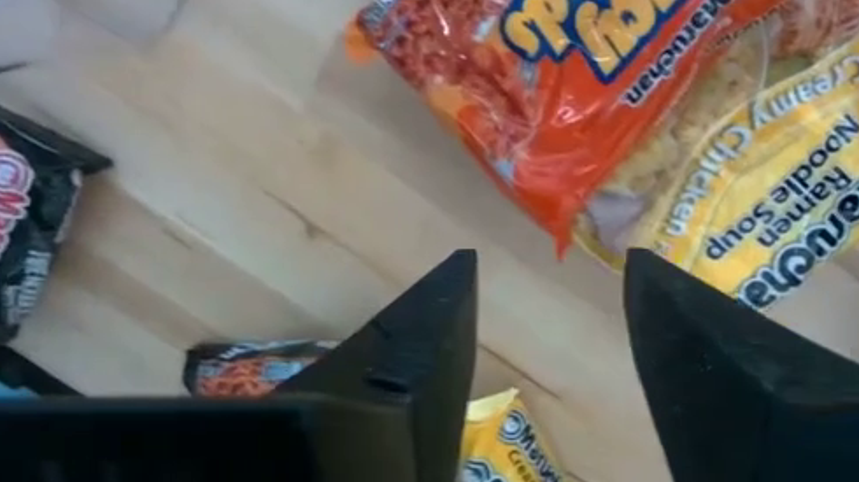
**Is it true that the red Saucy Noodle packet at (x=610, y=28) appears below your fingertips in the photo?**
No.

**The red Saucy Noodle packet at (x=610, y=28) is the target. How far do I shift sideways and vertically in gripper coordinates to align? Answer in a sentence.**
It's 20 millimetres to the right and 39 millimetres up.

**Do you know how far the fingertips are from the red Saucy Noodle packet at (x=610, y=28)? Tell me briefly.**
About 96 millimetres straight-line.

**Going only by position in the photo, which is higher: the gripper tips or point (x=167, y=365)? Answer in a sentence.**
The gripper tips are higher in the photo.

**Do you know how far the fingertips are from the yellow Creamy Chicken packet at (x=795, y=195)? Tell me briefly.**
About 129 millimetres straight-line.

